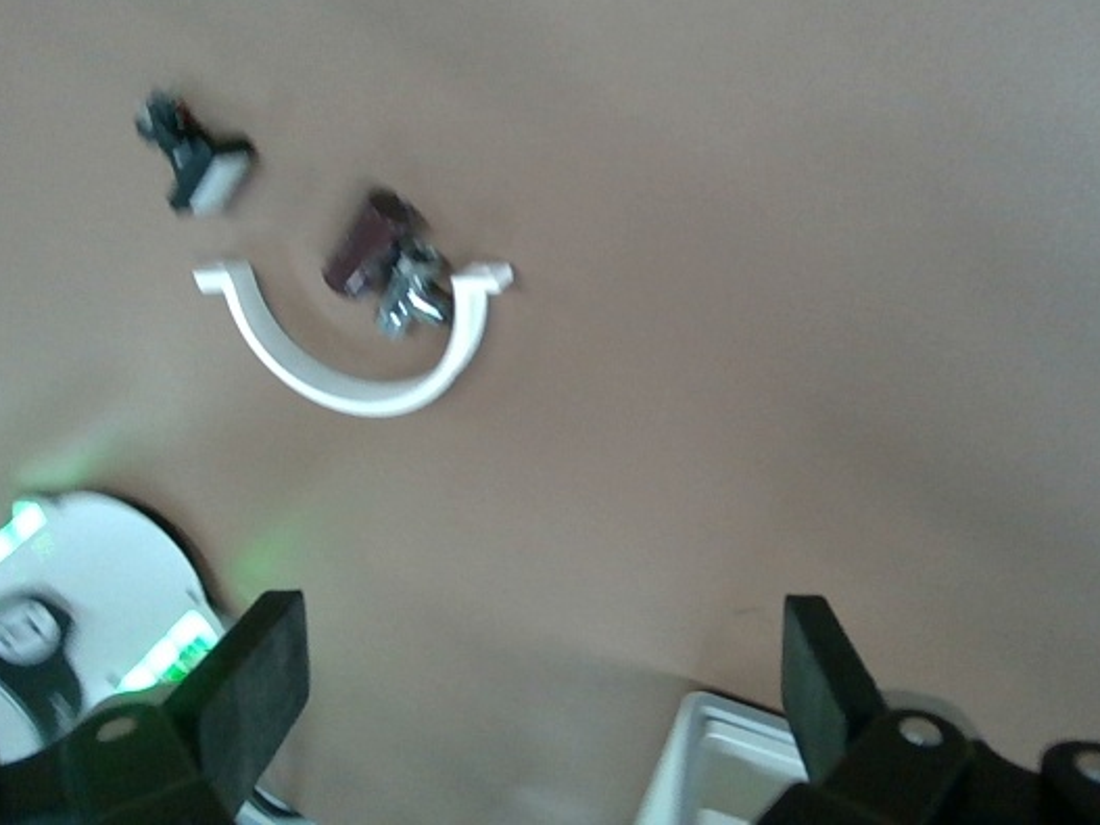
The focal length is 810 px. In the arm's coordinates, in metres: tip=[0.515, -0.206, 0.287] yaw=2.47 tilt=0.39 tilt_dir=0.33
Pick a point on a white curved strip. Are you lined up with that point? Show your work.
White curved strip: at (349, 395)
Spot straight below the gripper: (695, 229)
Error right in the picture: about -0.211 m
Error up in the picture: about -0.114 m
Picture right, in the arm's axes = (cos(yaw), sin(yaw)) = (cos(2.47), sin(2.47)) = (-0.783, 0.622)
Picture up, in the arm's axes = (-sin(yaw), cos(yaw)) = (-0.622, -0.783)
Move = error right * picture right + error up * picture up = -0.211 * (-0.783, 0.622) + (-0.114) * (-0.622, -0.783) = (0.236, -0.042) m
New position = tip + move = (0.515, -0.206) + (0.236, -0.042) = (0.751, -0.248) m
Distance to move = sqrt(0.236^2 + (-0.042)^2) = 0.240 m
Lined up (within 0.02 m)? 0.240 >= 0.02, so no
